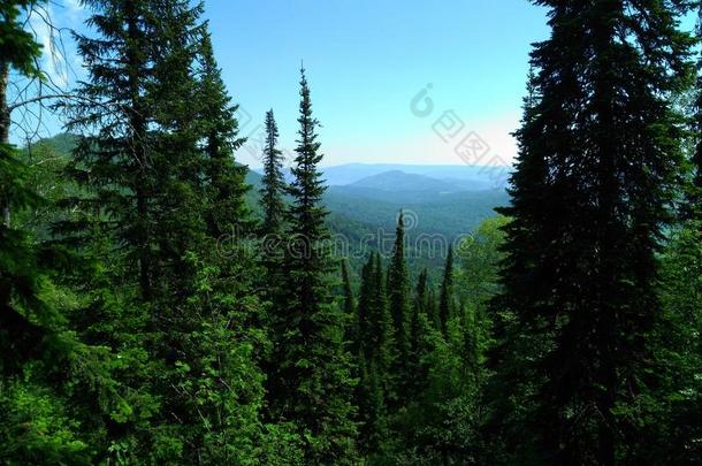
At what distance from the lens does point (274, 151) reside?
28.6 meters

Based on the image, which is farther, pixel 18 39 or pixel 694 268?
pixel 694 268

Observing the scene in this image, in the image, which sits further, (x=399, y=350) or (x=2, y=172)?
(x=399, y=350)

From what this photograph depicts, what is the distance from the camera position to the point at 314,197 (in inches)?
802

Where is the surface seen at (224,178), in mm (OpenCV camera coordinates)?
(-5150, -2211, 18484)

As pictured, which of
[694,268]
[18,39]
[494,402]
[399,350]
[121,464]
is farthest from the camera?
[399,350]

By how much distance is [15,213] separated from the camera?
14.8 ft

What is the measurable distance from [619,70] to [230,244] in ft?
43.4

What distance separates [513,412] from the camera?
13.6 metres

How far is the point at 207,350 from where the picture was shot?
10.5 metres

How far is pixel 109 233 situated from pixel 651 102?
12409mm

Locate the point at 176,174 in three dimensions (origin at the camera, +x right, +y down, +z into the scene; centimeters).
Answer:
(-471, -159, 1223)

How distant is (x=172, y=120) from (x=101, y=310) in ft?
16.1

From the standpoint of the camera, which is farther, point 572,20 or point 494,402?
point 494,402

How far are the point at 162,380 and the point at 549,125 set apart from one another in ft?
34.7

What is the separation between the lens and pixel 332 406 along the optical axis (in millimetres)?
19734

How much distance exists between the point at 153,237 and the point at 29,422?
7.33 meters

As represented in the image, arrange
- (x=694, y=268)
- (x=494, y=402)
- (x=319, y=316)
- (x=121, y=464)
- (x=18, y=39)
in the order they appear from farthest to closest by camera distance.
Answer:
1. (x=319, y=316)
2. (x=494, y=402)
3. (x=694, y=268)
4. (x=121, y=464)
5. (x=18, y=39)

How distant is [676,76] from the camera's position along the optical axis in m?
9.30

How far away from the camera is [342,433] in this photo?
2219 centimetres

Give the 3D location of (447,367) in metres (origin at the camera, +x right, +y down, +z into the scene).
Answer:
(5.92, 8.30, 27.88)

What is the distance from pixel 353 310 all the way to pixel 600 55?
5597 cm

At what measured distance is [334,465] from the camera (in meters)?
19.4
